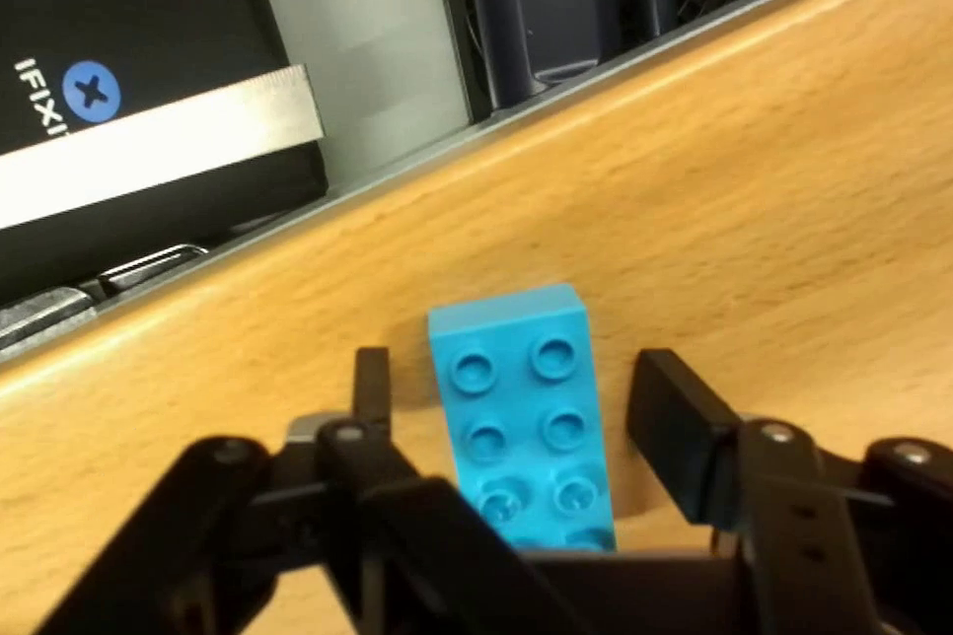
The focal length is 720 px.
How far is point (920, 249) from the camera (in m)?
0.167
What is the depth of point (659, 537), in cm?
20.3
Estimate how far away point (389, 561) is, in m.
0.095
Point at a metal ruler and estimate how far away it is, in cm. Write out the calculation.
Pixel: (89, 168)
Edge pixels: (19, 149), (40, 218)
Size in pixels = sqrt((40 - 19)^2 + (218 - 149)^2) = 72 px
Physical size ≈ 2.7 cm
Depth = focal length * physical size / size in pixels = 720 * 2.7 / 72 = 27.0 cm
